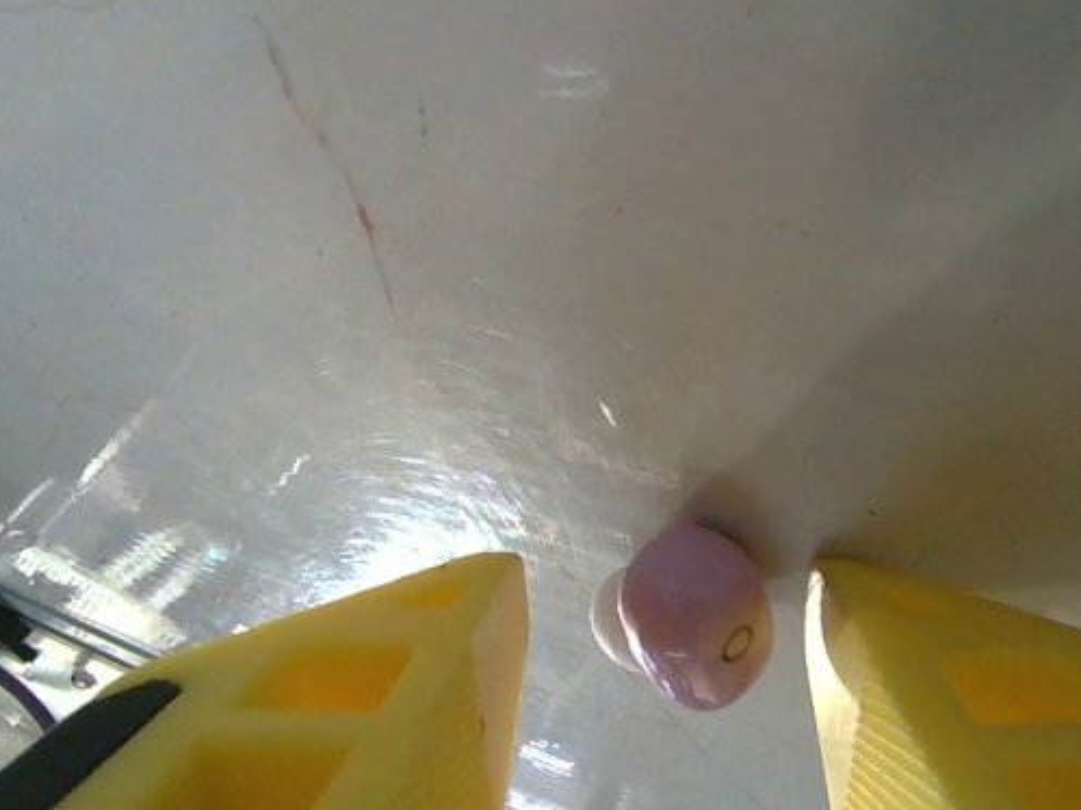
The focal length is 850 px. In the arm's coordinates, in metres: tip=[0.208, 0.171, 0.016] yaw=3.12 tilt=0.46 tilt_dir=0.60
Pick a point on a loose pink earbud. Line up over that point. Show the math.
Loose pink earbud: pixel (694, 616)
Going straight down, the gripper lands at: (668, 594)
Offset right in the image ≈ 0.004 m
Offset up in the image ≈ 0.006 m (measured in the arm's xy plane; from this camera angle, the point appears below the landing spot)
Image right, in the arm's axes = (cos(yaw), sin(yaw)) = (cos(3.12), sin(3.12)) = (-1.000, 0.022)
Image up, in the arm's axes = (-sin(yaw), cos(yaw)) = (-0.022, -1.000)
Move = offset right × image right + offset up × image up = 0.004 × (-1.000, 0.022) + 0.006 × (-0.022, -1.000) = (-0.004, -0.006) m
New position = tip + move = (0.208, 0.171) + (-0.004, -0.006) = (0.204, 0.165) m
Length of the move = √((-0.004)² + (-0.006)²) = 0.007 m
Lined up to begin with (within 0.02 m)? 0.007 < 0.02, so yes
